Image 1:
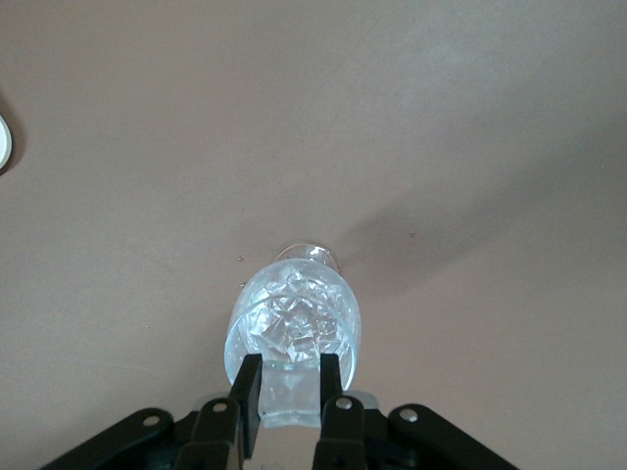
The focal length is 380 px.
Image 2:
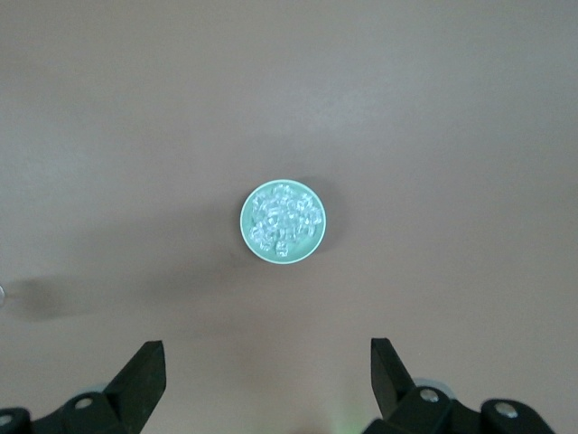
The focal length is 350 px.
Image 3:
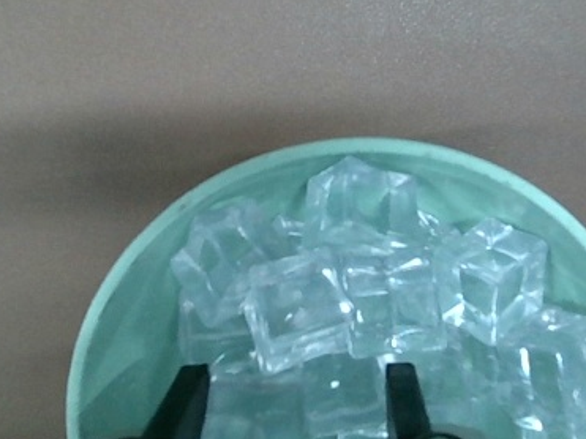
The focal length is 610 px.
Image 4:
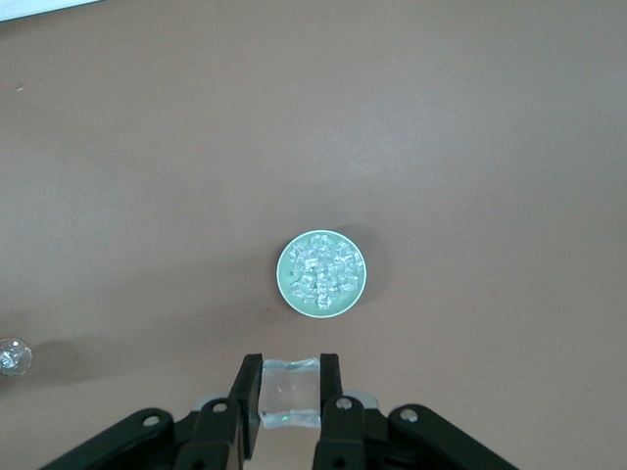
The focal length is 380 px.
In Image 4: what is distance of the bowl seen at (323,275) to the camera about 23.1 in
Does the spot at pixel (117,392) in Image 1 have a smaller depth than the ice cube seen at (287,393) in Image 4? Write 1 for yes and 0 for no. 0
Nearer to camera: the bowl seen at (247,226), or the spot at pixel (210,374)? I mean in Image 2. the bowl seen at (247,226)
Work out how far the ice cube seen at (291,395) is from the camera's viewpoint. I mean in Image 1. about 5.9 in
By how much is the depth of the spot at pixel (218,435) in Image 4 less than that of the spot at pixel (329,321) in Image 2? 21.1 in
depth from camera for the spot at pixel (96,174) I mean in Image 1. about 14.6 in
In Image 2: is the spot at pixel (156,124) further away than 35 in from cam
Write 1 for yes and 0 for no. 0
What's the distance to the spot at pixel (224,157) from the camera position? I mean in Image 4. about 23.8 in
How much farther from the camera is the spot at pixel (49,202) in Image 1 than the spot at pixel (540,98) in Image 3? 7.9 in
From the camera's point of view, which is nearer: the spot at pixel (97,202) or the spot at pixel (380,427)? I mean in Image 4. the spot at pixel (380,427)
